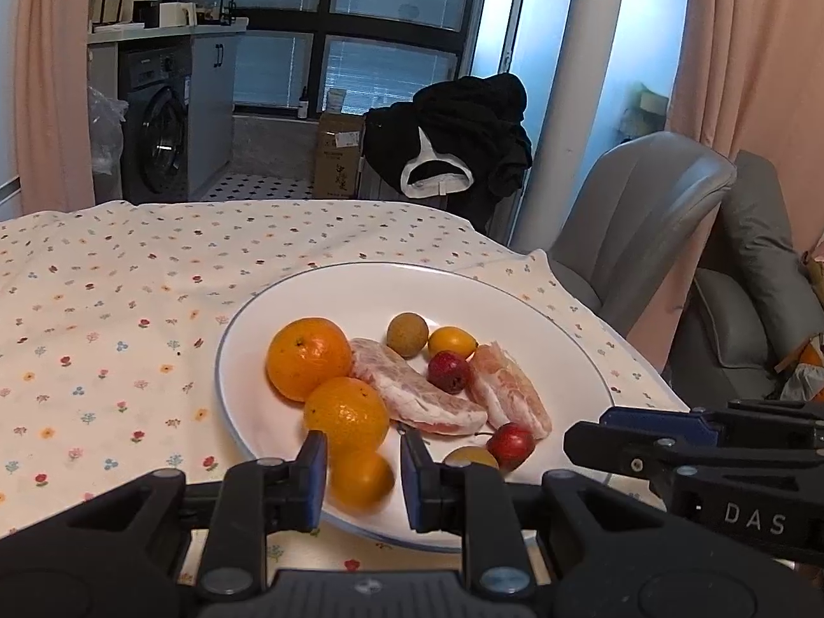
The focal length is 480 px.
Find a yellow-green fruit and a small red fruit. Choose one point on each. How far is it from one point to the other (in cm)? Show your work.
Yellow-green fruit: at (408, 331), depth ≈ 27.9 cm
Small red fruit: at (447, 368), depth ≈ 25.8 cm
Gap across the image ≈ 2.8 cm
Depth gap = 27.9 - 25.8 = 2.1 cm
Distance = √(gap across the image² + depth gap²) = √(2.8² + 2.1²) = 3.5 cm
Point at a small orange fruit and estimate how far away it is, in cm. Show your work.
Location: (309, 351)
Opposite edges: (269, 378), (343, 334)
Size in the image = √((343 - 269)² + (378 - 334)²) = 86 px
Physical size ≈ 4.3 cm
Distance = focal length × physical size / size in the image = 480 × 4.3 / 86 = 24.0 cm
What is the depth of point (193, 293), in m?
0.32
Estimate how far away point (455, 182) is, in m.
1.11
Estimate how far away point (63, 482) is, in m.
0.18
